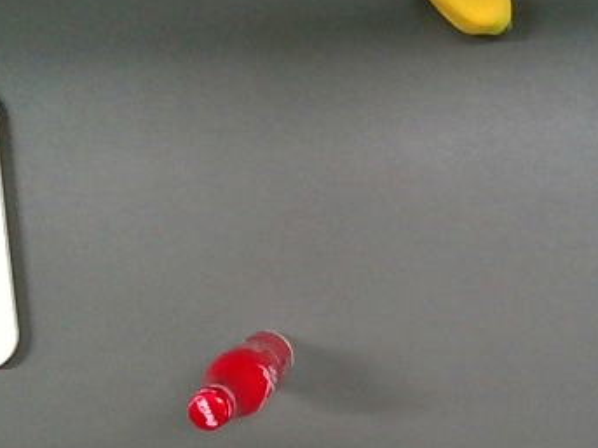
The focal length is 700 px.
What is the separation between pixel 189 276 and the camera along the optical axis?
635 mm

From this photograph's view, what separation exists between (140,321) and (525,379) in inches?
13.87

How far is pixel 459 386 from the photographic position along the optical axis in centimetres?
60.0

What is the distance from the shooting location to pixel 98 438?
65.5 cm

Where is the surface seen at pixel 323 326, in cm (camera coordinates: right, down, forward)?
(2.2, 9.2, 61.7)

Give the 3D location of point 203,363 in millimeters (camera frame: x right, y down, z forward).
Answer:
(-87, 128, 635)

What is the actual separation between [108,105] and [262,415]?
0.31 meters

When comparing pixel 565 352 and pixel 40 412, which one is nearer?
pixel 565 352

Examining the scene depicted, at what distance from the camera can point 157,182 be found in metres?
0.64

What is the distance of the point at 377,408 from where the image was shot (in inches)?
24.05

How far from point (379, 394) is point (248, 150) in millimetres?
246

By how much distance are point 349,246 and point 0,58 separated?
1.131 ft

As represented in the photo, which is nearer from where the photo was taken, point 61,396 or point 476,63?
point 476,63

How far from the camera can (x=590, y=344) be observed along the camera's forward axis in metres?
0.58

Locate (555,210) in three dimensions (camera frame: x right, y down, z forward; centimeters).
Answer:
(22.1, -1.3, 58.3)

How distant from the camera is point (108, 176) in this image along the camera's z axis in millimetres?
645

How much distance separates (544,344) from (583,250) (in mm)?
89

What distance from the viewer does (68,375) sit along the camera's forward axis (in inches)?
25.84

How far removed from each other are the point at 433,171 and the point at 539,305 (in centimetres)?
15.1

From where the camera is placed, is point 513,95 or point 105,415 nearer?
point 513,95

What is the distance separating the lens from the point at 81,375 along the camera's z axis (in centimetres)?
65.4
